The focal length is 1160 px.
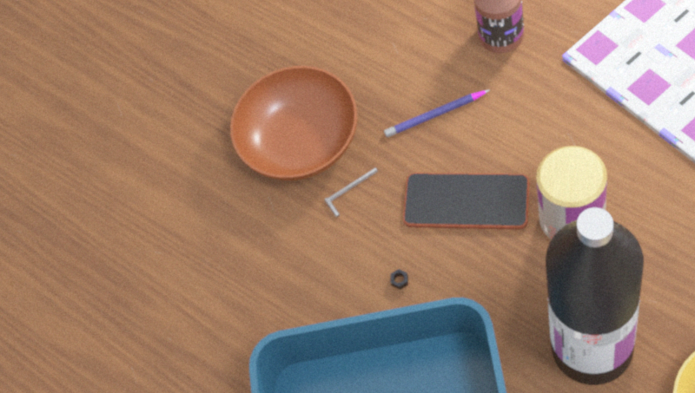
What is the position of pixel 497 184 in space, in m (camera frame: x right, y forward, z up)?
(0.176, 1.367, 0.014)

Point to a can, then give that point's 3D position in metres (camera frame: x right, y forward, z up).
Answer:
(569, 186), at (0.236, 1.237, 0.010)

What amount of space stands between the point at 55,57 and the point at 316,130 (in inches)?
15.65

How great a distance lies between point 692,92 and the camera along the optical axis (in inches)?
54.12

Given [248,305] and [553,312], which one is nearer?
[553,312]

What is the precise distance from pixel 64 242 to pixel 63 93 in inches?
8.81

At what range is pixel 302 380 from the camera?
1305 millimetres

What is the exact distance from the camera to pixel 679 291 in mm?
1278

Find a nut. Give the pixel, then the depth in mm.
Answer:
(401, 284), 1329 mm

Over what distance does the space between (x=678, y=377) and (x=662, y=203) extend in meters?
0.222

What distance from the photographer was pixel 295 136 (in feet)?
4.763

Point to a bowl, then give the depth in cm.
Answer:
[294,122], 146.1 cm

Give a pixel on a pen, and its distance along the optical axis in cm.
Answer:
(433,114), 142.5 cm

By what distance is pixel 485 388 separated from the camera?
4.147 ft

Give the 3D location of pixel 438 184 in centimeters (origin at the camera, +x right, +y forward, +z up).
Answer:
(10.8, 138.1, 1.4)

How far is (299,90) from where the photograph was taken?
146.7cm

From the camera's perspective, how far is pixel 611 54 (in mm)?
1418

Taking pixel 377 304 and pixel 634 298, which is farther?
pixel 377 304

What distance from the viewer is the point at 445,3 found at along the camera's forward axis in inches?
59.37

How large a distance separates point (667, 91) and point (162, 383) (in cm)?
68.4

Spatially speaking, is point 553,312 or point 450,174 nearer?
point 553,312
